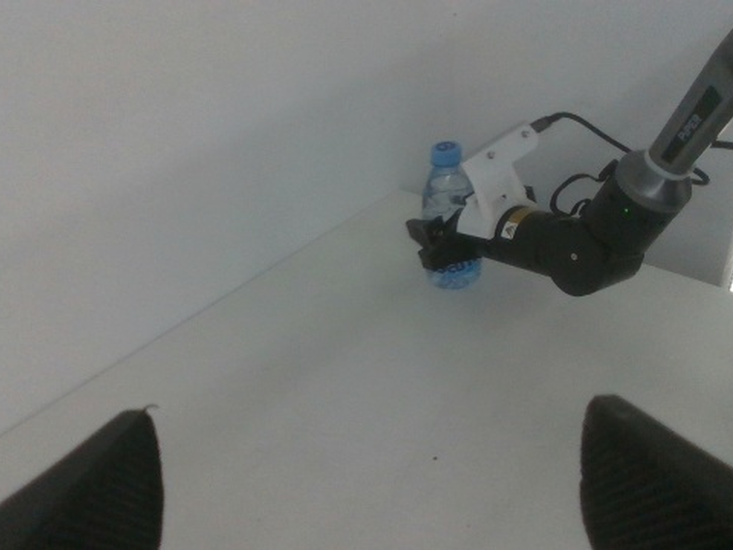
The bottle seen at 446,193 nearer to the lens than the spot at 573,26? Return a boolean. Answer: true
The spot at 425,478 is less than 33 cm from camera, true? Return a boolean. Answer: false
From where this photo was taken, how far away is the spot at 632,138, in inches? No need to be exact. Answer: It's 34 in away.
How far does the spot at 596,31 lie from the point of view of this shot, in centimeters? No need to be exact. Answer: 82 cm, roughly.
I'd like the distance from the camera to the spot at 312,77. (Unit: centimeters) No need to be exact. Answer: About 80 cm.
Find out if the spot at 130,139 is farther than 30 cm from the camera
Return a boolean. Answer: true
